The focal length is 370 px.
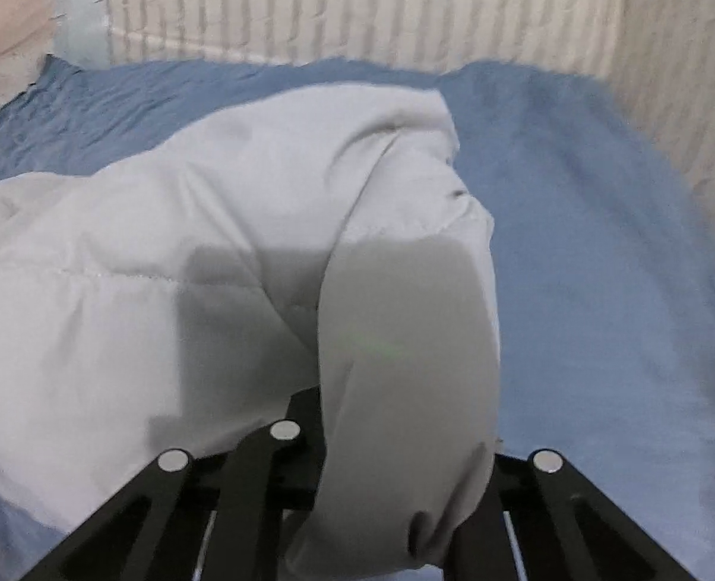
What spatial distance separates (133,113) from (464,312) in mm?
903

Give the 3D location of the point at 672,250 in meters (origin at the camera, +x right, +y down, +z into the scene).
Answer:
(0.585, -0.061, 0.489)

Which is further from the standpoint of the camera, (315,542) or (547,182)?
(547,182)

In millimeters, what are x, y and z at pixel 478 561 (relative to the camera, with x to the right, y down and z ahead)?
(21, 47, 48)

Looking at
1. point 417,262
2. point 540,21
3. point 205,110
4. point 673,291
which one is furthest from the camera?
point 540,21

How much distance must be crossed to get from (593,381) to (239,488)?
38.4 cm

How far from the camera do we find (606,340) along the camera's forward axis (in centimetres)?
36.2

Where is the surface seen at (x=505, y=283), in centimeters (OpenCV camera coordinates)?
(17.7, -0.6, 41.4)

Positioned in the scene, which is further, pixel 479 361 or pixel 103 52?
pixel 103 52

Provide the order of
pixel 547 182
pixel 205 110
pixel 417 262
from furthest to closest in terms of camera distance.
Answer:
1. pixel 205 110
2. pixel 547 182
3. pixel 417 262

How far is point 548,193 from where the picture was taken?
56.8 centimetres

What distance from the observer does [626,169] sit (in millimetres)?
618

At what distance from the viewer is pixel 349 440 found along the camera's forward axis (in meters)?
0.071

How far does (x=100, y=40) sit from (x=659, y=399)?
1.688m

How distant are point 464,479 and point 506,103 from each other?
3.199 feet

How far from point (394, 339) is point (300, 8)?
1158 mm

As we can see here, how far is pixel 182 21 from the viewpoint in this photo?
843 mm

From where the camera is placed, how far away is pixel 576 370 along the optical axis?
13.17 inches

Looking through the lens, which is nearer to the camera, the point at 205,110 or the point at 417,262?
the point at 417,262

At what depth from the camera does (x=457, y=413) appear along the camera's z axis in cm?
7.1

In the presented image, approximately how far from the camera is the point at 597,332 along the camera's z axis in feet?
1.215

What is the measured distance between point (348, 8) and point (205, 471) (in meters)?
1.164

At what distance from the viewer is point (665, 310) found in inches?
15.85
